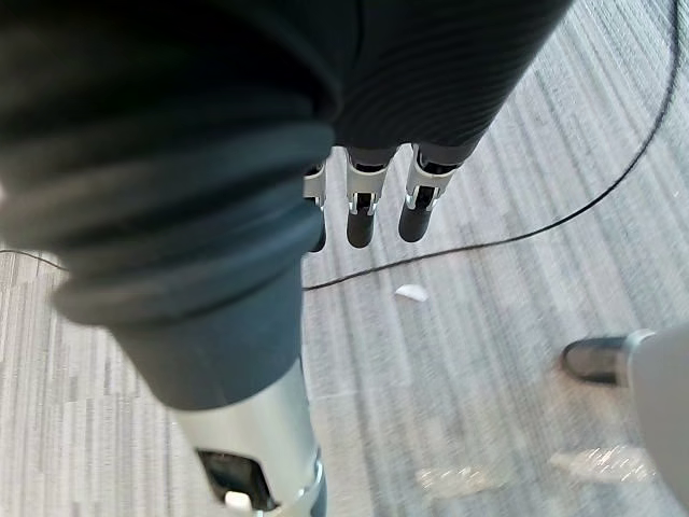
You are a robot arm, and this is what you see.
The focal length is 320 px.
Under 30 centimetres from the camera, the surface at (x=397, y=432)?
Nope.
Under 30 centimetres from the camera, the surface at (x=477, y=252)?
Nope.
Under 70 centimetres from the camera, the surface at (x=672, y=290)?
Yep.
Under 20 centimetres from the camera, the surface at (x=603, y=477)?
Nope.
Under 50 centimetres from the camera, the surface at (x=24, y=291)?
Nope.
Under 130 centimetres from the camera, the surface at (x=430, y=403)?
Yep.
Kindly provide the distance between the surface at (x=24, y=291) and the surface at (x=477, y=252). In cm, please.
127
